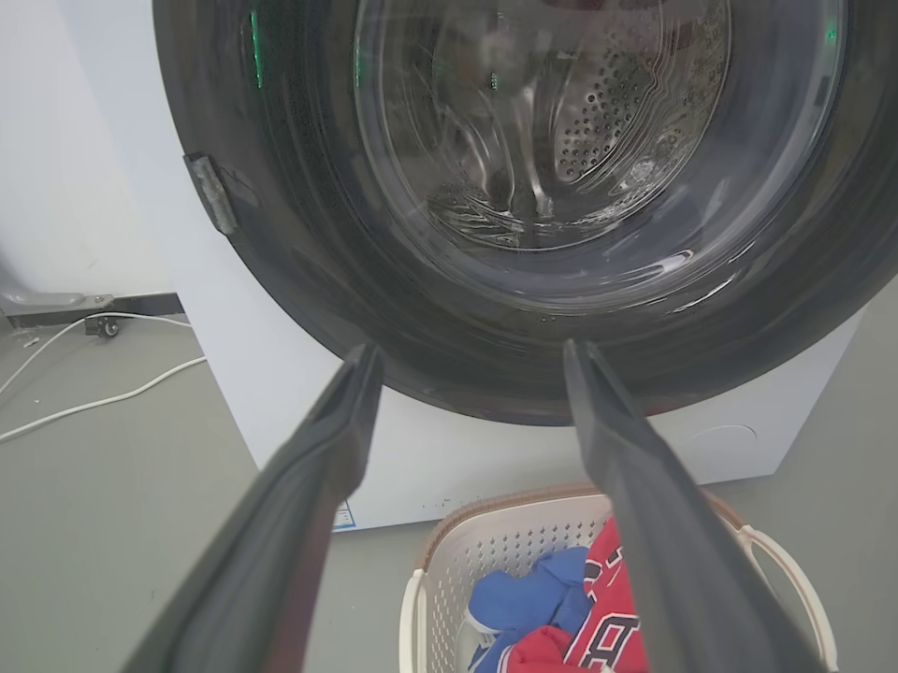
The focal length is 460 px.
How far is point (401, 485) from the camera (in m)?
0.495
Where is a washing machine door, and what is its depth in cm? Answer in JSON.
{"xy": [311, 233], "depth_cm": 30.0}
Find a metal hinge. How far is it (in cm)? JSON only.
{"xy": [212, 193], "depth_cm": 26.2}
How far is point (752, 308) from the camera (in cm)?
35.4
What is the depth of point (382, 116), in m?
0.302
